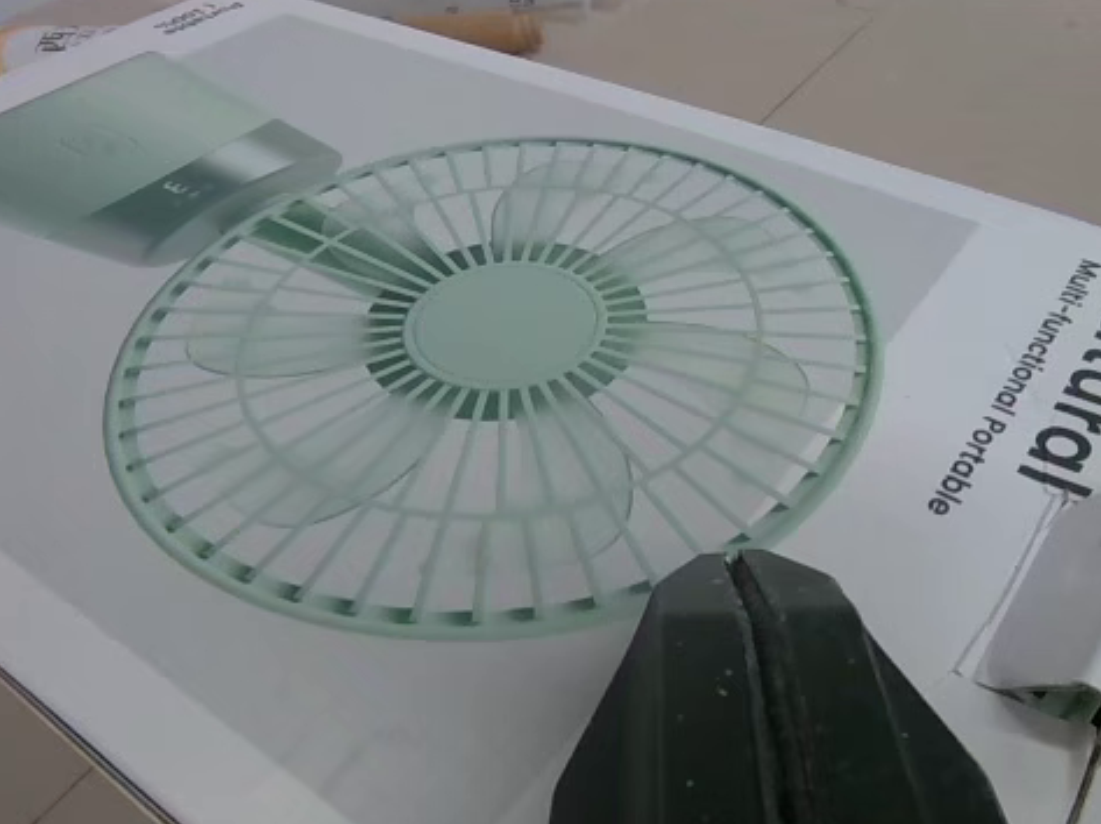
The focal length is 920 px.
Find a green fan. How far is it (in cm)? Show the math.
Position in the image: (466, 389)
Endpoints: (108, 414), (877, 363)
Size in the image = sqrt((877 - 108)^2 + (414 - 363)^2) = 771 px
Physical size: about 11.0 cm
Distance = focal length * physical size / size in the image = 920 * 11.0 / 771 = 13.1 cm
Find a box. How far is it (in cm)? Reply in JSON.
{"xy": [331, 464], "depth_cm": 12.1}
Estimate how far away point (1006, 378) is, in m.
0.134
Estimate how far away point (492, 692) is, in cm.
10.1
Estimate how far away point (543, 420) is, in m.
0.126
